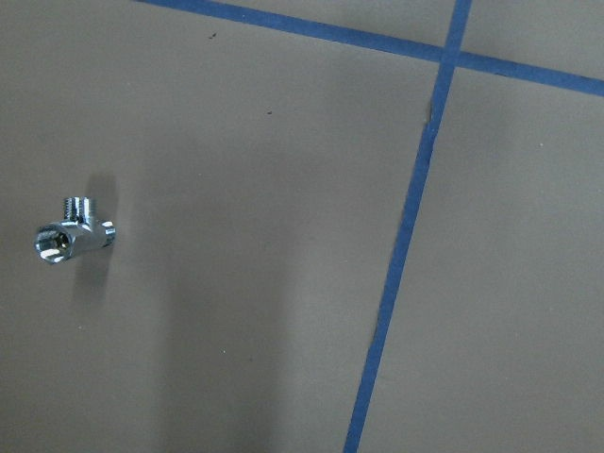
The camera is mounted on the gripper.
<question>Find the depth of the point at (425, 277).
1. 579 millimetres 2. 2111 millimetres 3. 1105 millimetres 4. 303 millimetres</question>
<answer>4. 303 millimetres</answer>
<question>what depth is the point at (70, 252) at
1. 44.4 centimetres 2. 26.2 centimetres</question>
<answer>2. 26.2 centimetres</answer>
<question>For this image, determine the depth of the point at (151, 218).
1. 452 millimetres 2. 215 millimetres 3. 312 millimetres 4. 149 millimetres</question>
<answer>3. 312 millimetres</answer>
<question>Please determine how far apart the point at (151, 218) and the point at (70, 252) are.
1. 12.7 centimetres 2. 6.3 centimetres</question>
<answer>2. 6.3 centimetres</answer>
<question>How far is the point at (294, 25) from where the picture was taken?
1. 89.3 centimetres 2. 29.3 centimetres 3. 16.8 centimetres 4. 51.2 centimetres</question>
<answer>2. 29.3 centimetres</answer>
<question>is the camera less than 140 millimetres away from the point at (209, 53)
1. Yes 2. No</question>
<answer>2. No</answer>
